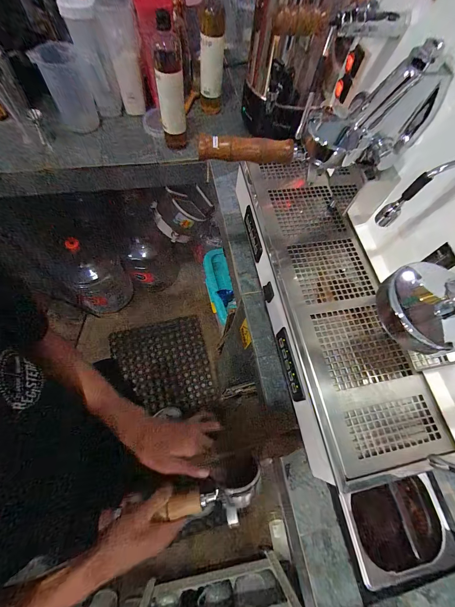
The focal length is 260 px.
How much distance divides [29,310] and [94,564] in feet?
4.032

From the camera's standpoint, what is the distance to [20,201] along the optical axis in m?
0.829

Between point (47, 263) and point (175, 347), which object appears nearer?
point (47, 263)

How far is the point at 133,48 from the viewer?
0.725 meters

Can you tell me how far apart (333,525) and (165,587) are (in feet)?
3.190

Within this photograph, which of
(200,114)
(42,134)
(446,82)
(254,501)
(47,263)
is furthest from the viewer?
(254,501)

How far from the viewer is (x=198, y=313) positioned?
1.609 metres

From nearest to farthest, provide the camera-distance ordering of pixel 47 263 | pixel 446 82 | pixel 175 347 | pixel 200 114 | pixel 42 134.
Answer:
pixel 446 82 < pixel 42 134 < pixel 200 114 < pixel 47 263 < pixel 175 347

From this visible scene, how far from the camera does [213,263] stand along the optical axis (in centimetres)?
135.8

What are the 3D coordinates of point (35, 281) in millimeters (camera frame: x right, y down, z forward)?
(-846, -98, 1164)

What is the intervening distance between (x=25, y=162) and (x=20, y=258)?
0.400m

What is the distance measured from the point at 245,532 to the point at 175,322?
42.66 inches

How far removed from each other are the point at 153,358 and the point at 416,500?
4.182 ft

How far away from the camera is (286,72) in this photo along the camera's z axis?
675 millimetres

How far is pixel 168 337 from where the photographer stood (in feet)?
5.143

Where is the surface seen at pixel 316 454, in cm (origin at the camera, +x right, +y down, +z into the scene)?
(13.7, 23.2, 40.7)

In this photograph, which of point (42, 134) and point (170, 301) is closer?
point (42, 134)

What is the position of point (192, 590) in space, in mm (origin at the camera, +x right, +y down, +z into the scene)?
(-131, 1070, 983)

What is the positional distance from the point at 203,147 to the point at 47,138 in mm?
668

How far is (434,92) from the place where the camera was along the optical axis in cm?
32.8

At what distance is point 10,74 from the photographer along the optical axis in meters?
0.713

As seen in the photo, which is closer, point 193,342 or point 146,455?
point 146,455

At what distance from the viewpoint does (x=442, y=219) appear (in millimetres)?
351
